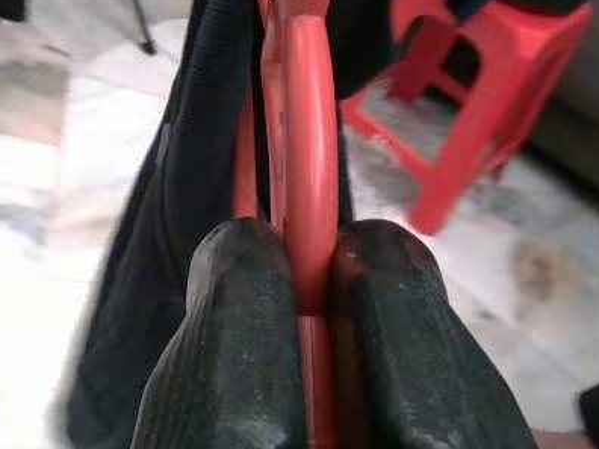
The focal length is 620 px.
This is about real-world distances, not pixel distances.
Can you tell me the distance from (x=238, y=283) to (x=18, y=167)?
1002mm

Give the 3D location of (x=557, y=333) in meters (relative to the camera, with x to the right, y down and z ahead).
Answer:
(0.462, 0.195, 1.129)

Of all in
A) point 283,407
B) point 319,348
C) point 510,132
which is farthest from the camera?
point 510,132

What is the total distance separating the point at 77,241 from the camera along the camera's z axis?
915 millimetres

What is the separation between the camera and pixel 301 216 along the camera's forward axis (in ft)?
0.299

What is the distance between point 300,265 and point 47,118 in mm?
1065

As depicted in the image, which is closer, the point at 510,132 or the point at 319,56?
the point at 319,56

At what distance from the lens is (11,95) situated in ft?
3.429

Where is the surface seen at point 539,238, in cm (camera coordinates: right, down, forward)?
(49.1, 2.7, 128.3)

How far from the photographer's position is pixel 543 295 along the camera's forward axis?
1.183 meters

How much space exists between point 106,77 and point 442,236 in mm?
719

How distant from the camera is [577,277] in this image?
1.244 meters

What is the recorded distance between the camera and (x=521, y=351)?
1068 mm

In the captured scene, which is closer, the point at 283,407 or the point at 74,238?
the point at 283,407

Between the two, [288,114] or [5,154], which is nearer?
[288,114]

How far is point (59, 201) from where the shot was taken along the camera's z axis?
37.24 inches

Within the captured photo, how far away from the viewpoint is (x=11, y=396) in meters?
0.757

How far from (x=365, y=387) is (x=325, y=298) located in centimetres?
2.6

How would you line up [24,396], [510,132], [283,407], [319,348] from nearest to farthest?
[283,407]
[319,348]
[24,396]
[510,132]

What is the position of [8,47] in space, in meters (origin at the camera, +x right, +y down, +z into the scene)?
(-0.558, -0.339, 1.119)

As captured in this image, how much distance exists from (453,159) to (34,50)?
0.817m

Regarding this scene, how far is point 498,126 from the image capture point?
41.16 inches

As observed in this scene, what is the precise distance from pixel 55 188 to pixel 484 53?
2.392 ft
